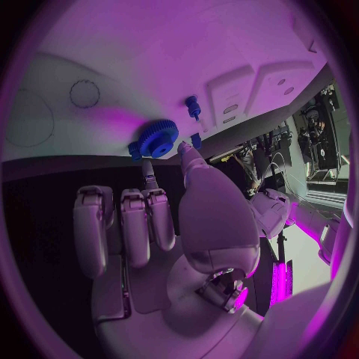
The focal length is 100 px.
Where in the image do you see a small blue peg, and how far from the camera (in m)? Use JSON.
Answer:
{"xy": [193, 110], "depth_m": 0.096}

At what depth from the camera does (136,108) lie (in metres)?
0.084

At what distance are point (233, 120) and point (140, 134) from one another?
0.169 m

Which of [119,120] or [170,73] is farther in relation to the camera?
[119,120]

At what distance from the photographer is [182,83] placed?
7.4cm

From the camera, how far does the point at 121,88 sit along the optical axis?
5.7 cm

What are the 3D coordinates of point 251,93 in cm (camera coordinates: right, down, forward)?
(10.2, -9.5, 9.5)

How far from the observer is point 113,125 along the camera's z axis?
0.289ft

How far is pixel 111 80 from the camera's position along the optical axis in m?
0.047

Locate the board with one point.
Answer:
[149,61]

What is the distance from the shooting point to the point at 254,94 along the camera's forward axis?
3.73 inches

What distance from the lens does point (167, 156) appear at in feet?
0.941

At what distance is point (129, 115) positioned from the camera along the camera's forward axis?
0.285 ft

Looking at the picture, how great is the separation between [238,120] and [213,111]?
106 millimetres

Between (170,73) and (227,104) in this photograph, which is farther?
(227,104)

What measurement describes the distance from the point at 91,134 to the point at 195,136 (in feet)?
0.577

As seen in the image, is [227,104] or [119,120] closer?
[119,120]

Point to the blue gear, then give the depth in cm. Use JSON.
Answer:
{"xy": [153, 139], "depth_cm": 12.3}

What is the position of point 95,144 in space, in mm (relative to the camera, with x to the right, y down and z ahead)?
(-102, -35, 100)
